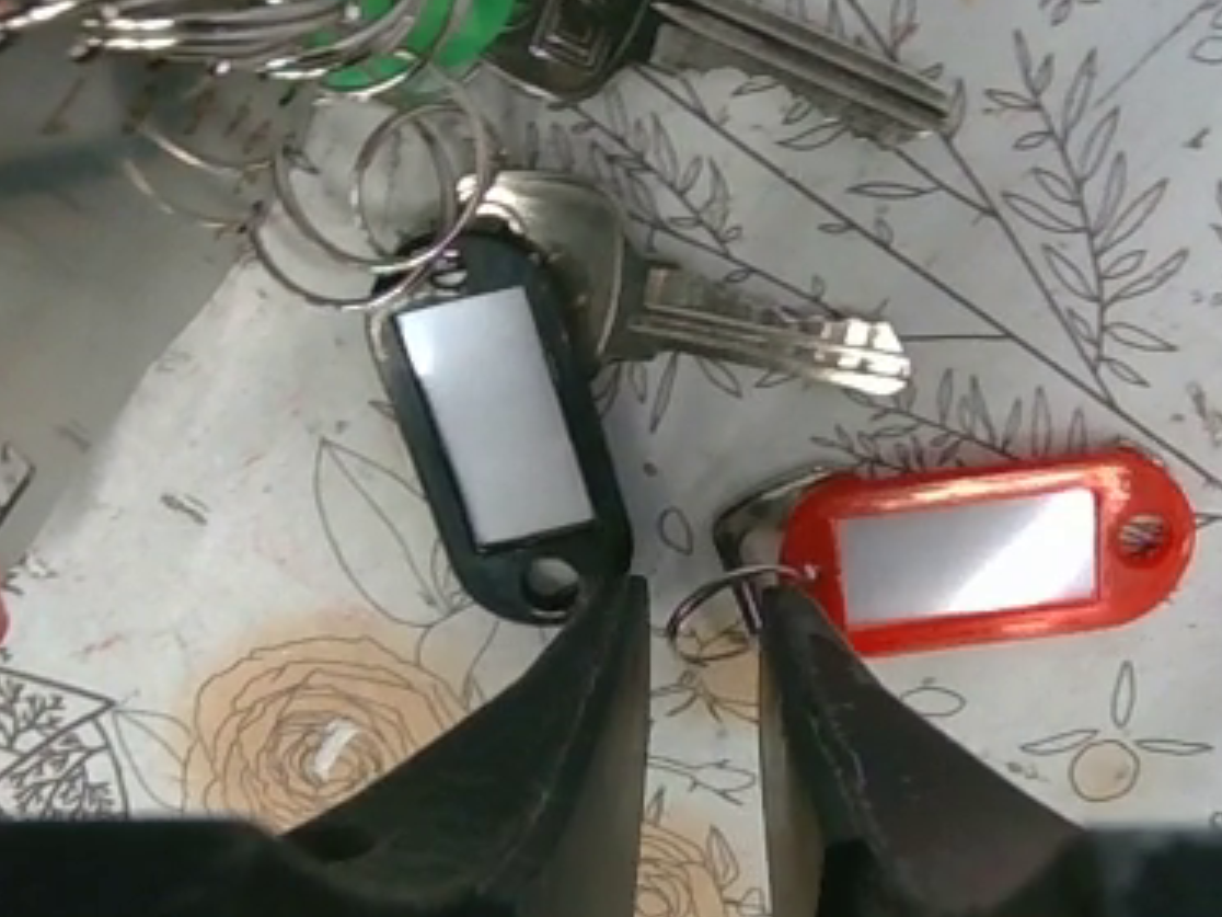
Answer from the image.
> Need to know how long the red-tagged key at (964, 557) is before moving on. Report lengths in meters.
It measures roughly 0.047 meters.
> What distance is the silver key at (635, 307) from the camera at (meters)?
It's about 0.140 meters away.
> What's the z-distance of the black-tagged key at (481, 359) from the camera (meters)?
Looks like 0.140 meters.
